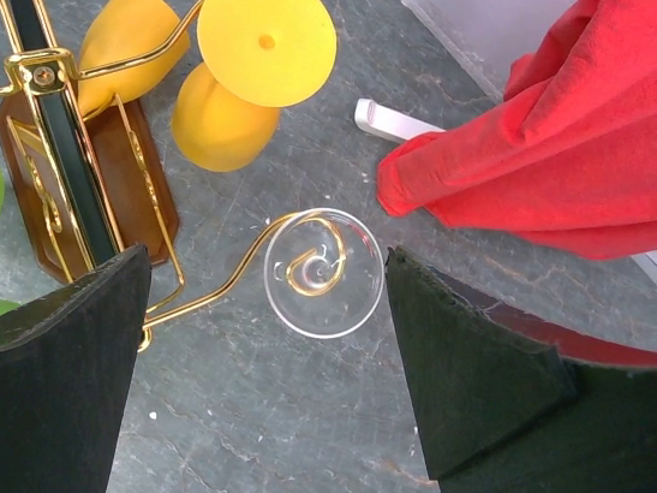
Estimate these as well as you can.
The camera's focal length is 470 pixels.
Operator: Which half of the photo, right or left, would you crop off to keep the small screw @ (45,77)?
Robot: Right.
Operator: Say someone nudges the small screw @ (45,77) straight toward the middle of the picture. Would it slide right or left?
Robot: Right.
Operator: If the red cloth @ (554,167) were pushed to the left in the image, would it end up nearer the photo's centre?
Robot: Yes.
